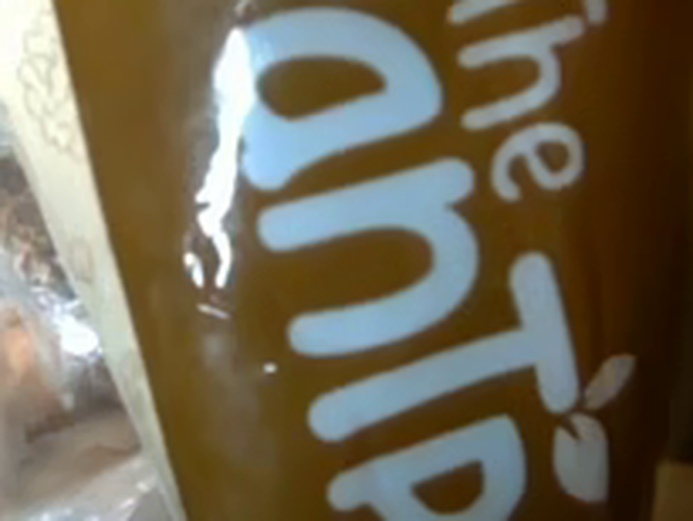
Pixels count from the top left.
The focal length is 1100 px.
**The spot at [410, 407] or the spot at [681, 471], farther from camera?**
The spot at [681, 471]

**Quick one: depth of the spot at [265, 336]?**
2.5 in

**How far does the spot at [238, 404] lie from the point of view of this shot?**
2.5 in

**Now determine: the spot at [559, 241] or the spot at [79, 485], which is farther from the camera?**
The spot at [79, 485]

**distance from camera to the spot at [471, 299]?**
2.4 in

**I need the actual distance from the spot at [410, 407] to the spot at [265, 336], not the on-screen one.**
0.4 in

